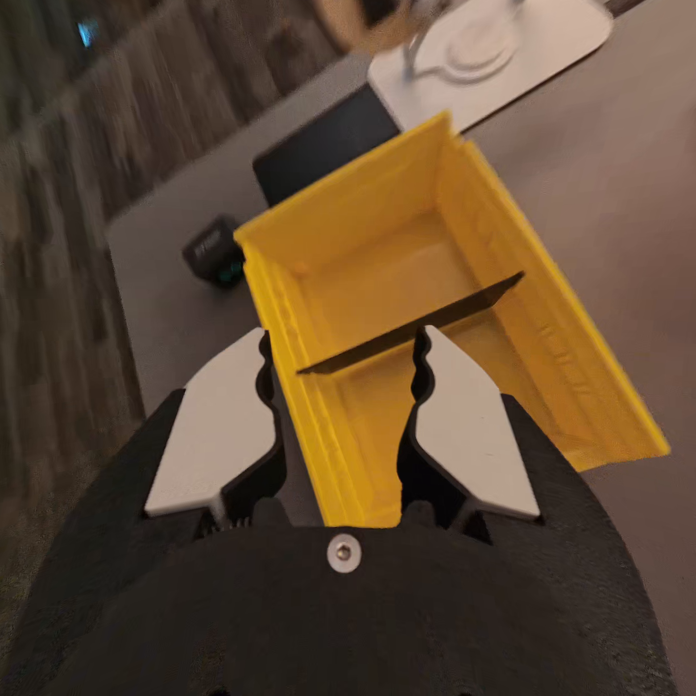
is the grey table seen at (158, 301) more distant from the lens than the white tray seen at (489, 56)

yes

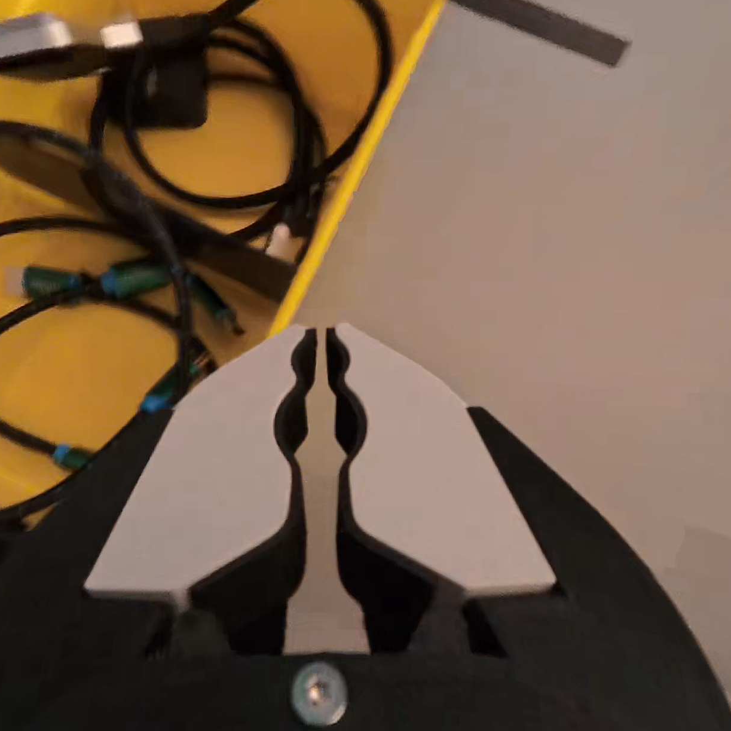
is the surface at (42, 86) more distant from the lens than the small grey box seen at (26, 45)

yes

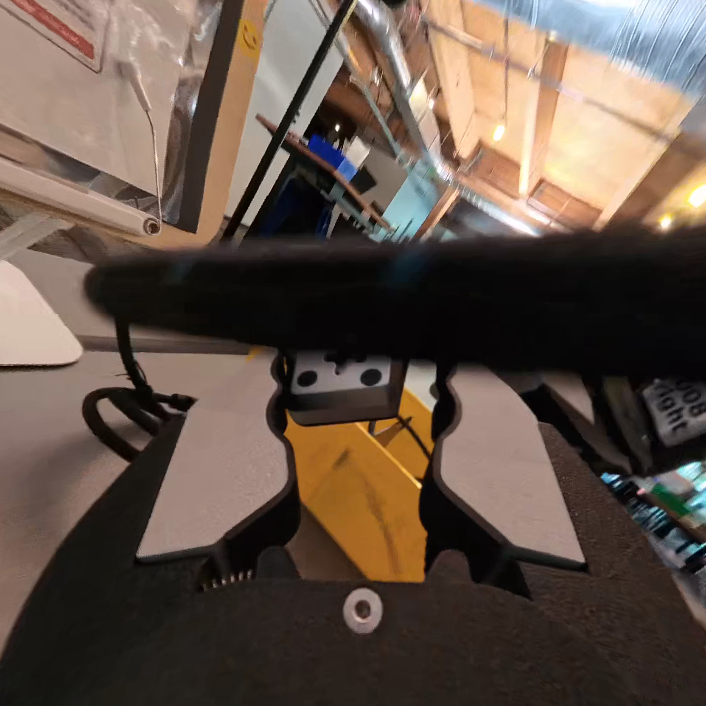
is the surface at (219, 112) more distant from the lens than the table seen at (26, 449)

yes

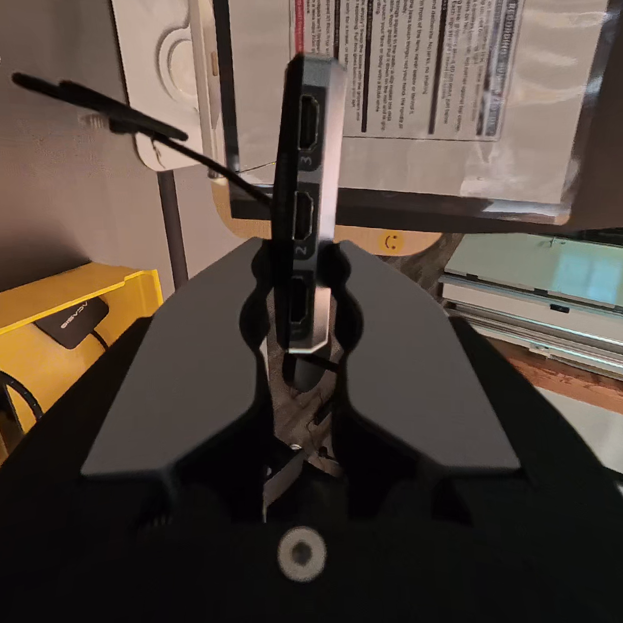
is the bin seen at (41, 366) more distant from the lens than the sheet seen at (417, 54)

yes

